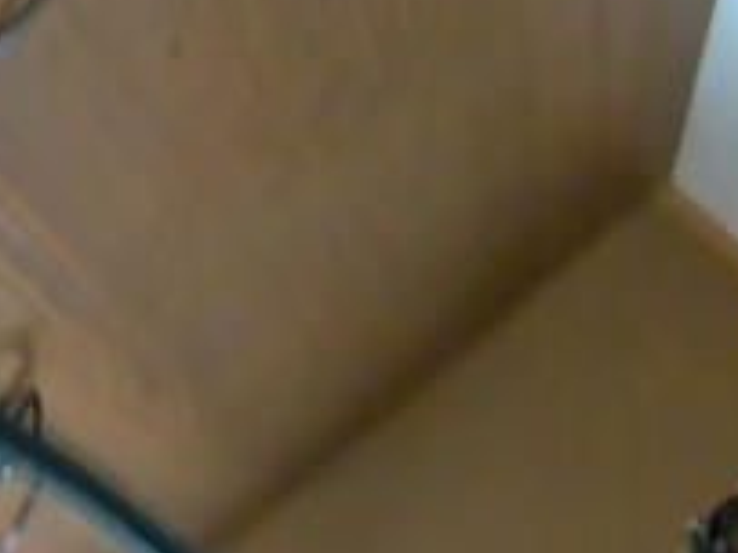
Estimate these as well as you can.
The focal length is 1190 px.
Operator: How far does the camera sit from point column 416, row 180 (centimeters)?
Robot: 64.9
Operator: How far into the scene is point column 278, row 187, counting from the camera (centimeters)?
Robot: 54.1
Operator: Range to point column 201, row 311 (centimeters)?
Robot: 58.9
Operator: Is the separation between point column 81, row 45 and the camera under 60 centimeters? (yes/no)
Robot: yes
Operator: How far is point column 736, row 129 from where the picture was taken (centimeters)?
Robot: 88.3
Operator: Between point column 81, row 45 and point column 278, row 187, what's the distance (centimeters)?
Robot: 18.5
